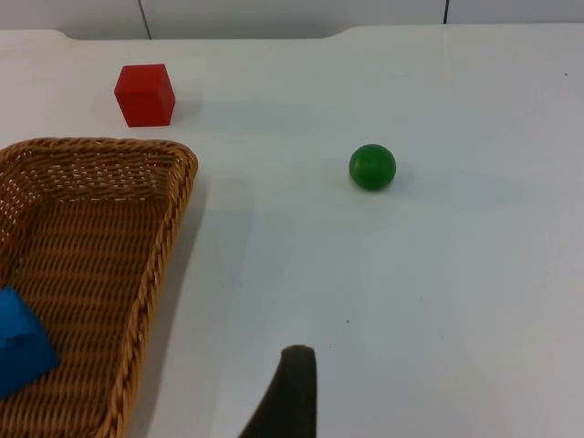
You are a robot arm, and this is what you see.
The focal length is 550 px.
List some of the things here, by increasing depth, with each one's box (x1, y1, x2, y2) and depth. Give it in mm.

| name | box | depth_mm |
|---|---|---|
| green ball | [349, 144, 396, 191] | 513 |
| brown wicker basket | [0, 139, 197, 438] | 517 |
| red cube | [114, 64, 175, 127] | 595 |

